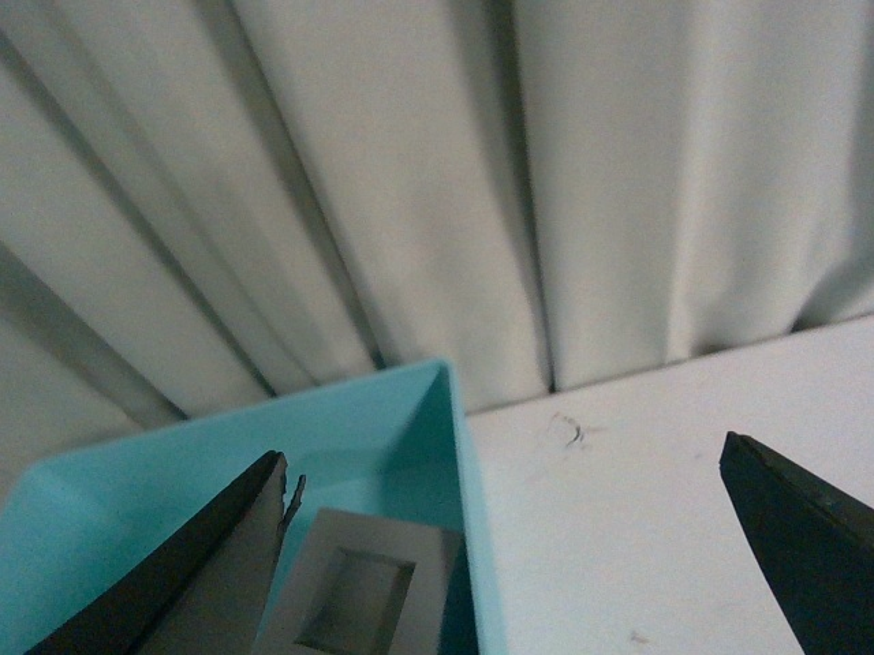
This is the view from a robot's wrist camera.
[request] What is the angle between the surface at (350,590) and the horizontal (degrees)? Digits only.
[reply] 5
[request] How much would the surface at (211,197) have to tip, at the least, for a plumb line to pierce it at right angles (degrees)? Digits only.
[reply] 85
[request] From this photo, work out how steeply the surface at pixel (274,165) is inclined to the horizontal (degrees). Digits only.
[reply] 86
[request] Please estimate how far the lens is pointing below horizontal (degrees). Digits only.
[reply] 42
